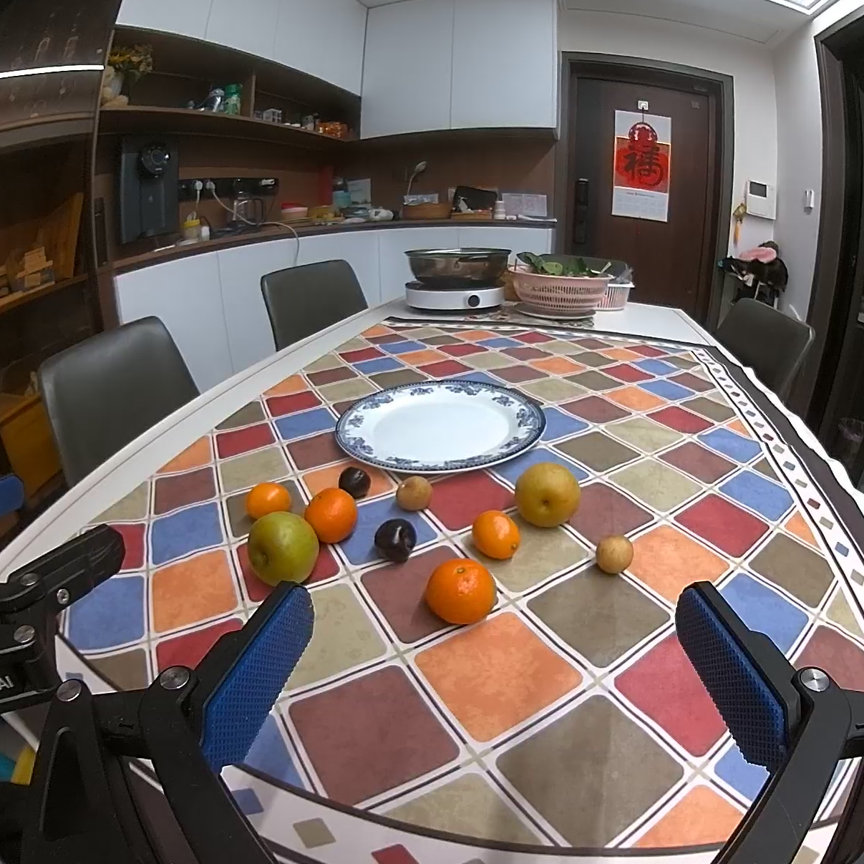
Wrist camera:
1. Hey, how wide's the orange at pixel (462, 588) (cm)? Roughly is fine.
Roughly 4 cm.
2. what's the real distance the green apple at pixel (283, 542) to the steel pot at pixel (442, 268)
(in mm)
Roughly 850 mm.
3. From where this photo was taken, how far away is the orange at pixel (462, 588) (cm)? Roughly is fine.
Roughly 23 cm.
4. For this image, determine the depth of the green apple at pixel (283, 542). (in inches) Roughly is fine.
Roughly 9 in.
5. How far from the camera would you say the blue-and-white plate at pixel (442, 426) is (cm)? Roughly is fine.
Roughly 46 cm.
